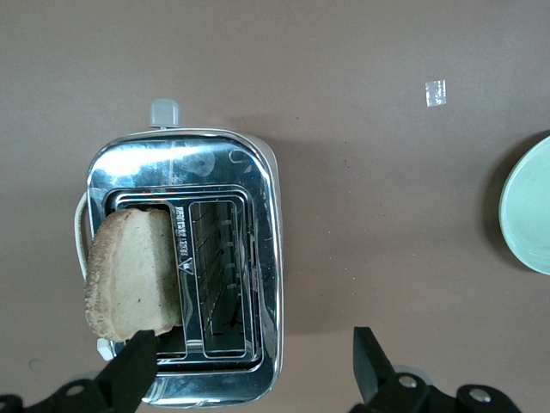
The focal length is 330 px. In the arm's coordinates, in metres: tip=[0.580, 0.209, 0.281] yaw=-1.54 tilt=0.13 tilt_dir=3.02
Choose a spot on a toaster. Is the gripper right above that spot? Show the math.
Toaster: at (262, 258)
Where the gripper would land: (267, 258)
Gap right in the image ≈ -0.004 m
Gap up in the image ≈ 0.000 m
Image right, in the arm's axes = (cos(yaw), sin(yaw)) = (cos(-1.54), sin(-1.54)) = (0.031, -1.000)
Image up, in the arm's axes = (-sin(yaw), cos(yaw)) = (1.000, 0.031)
Move = gap right × image right + gap up × image up = -0.004 × (0.031, -1.000) + 0.000 × (1.000, 0.031) = (0.000, 0.004) m
Target = tip + move = (0.580, 0.209) + (0.000, 0.004) = (0.580, 0.213) m
Length of the move = √(0.000² + 0.004²) = 0.004 m
Lined up (within 0.02 m)? 0.004 < 0.02, so yes
